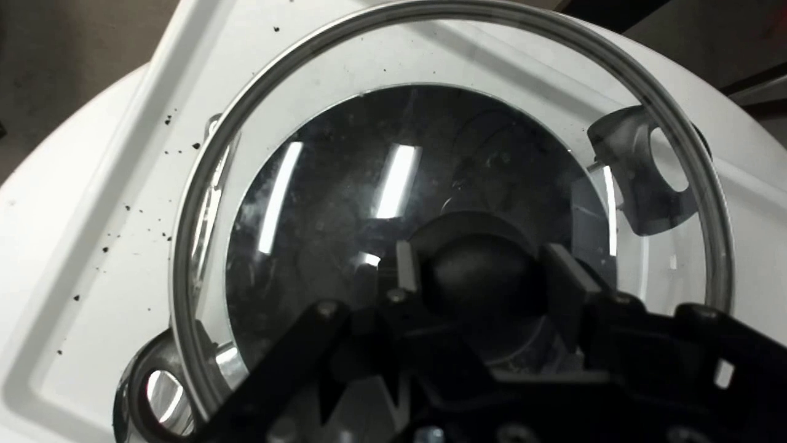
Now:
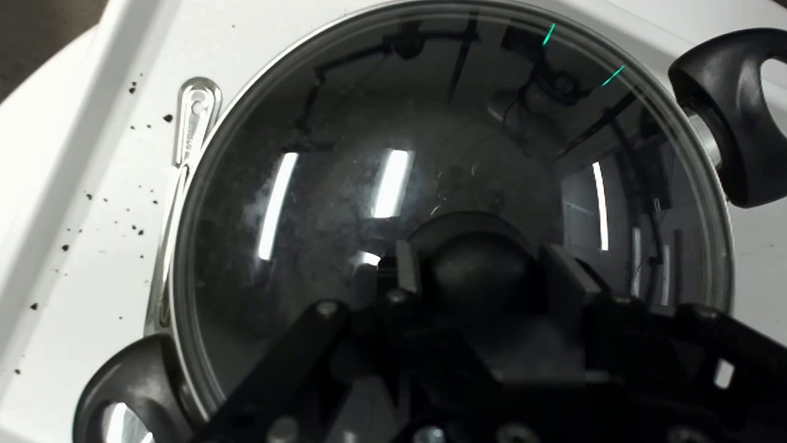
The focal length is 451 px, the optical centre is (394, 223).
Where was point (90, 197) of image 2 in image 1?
[128, 208]
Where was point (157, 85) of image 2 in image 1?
[188, 119]
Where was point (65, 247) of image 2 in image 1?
[105, 249]
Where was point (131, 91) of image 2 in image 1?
[167, 123]
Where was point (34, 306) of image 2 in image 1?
[77, 298]
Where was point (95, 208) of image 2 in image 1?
[132, 218]
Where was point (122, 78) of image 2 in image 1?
[161, 111]
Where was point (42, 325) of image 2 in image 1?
[82, 313]
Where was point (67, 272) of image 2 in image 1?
[106, 270]
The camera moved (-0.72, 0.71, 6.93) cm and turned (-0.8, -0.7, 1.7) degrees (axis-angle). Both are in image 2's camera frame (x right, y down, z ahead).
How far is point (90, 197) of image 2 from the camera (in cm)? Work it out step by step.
Match in image 1: (128, 208)
Lens distortion: small
With the camera's turn undone = (128, 208) rotated by (0.8, 0.7, -1.7) degrees = (135, 210)
Parallax in x = 135 - 90 = 45 px
Pixels from centre = 135 - 394 = -259 px
Depth = (focal length * move right - pixels from centre * move ahead) / parallax = (451 * (-0.72) - (-259) * 6.93) / 45 = (-324.72 - (-1794.87)) / 45 = 1470.15 / 45 = 32.7 cm
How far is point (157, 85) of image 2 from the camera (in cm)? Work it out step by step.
Match in image 1: (188, 119)
Lens distortion: small
With the camera's turn undone = (188, 119) rotated by (0.8, 0.7, -1.7) degrees = (191, 119)
Parallax in x = 191 - 157 = 34 px
Pixels from centre = 191 - 394 = -203 px
Depth = (focal length * move right - pixels from centre * move ahead) / parallax = (451 * (-0.72) - (-203) * 6.93) / 34 = (-324.72 - (-1406.79)) / 34 = 1082.07 / 34 = 31.8 cm
